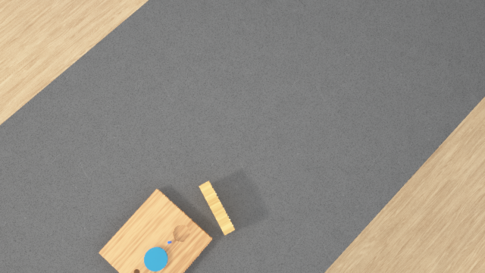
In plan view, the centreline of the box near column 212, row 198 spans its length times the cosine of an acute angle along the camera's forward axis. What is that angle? roughly 33 deg
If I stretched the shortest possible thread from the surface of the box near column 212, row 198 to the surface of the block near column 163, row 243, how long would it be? roughly 2.6 centimetres
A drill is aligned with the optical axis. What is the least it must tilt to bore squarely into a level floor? roughly 13 deg
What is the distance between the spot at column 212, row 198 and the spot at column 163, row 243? roughly 13.8 centimetres
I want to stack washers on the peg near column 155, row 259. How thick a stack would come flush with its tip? roughly 0.8 centimetres
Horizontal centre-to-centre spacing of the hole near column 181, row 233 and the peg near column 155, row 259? roughly 6.9 centimetres
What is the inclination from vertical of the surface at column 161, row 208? roughly 90 deg
